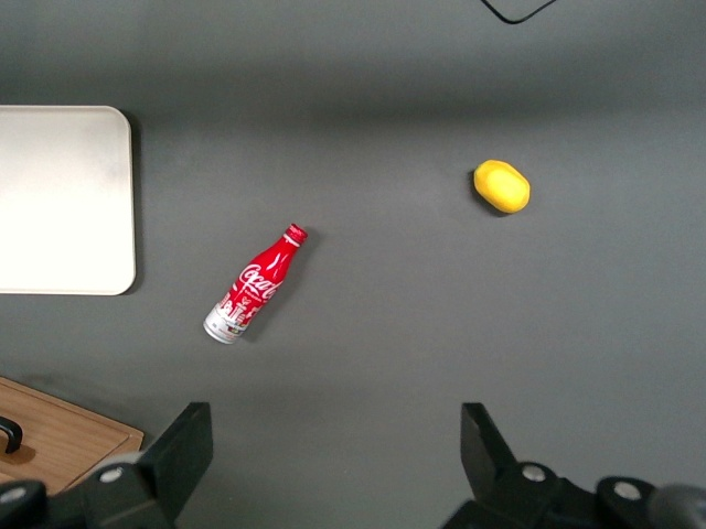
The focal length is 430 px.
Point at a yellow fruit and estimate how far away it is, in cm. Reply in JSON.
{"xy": [502, 184], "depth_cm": 54.5}
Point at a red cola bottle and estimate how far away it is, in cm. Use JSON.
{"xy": [256, 285], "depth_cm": 55.7}
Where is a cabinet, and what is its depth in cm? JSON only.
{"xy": [61, 435], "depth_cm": 56.6}
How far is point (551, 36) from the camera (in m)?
0.574
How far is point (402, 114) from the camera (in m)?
0.586
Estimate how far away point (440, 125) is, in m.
0.587
